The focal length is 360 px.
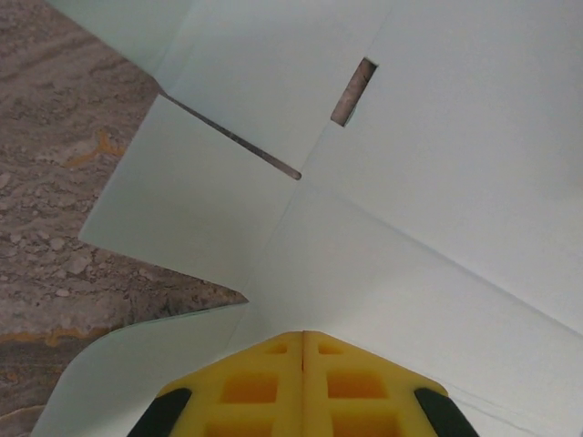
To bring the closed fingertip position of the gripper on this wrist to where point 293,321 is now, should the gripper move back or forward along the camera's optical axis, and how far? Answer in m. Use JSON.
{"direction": "forward", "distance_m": 0.017}

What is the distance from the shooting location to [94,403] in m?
0.101

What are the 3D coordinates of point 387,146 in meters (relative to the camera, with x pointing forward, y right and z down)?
(0.109, 0.028, -0.022)

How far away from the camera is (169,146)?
0.315 feet

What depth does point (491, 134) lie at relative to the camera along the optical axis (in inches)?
4.56

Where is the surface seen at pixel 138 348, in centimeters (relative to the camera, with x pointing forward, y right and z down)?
(10.1, -4.5, 3.7)

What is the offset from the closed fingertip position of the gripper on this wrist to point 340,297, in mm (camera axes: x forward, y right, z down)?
(20, 13, -10)

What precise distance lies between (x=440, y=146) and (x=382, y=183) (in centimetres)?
2.3

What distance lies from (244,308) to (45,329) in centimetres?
5.4

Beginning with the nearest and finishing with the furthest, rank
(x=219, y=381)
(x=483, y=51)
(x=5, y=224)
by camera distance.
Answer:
(x=219, y=381), (x=5, y=224), (x=483, y=51)

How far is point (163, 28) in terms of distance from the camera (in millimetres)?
92

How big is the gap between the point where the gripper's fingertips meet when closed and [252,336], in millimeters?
21

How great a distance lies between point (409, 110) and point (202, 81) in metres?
0.061

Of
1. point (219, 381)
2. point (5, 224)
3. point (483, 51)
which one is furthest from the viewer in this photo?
point (483, 51)

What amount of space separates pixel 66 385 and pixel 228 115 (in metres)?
0.088

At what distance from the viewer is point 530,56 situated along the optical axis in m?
0.115

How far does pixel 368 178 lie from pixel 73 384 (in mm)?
103

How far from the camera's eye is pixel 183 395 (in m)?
0.061

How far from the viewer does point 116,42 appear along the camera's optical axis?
9.0cm

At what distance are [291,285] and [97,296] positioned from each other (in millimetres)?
54

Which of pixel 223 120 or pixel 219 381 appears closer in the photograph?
pixel 219 381

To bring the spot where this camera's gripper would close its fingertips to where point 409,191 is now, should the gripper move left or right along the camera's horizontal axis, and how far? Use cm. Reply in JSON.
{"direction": "right", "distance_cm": 3.4}

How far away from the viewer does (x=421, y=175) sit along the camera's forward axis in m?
0.113

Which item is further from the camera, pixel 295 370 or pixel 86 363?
pixel 86 363

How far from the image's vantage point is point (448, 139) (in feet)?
0.370

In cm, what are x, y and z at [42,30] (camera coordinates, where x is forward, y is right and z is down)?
(8.6, -6.2, -4.6)
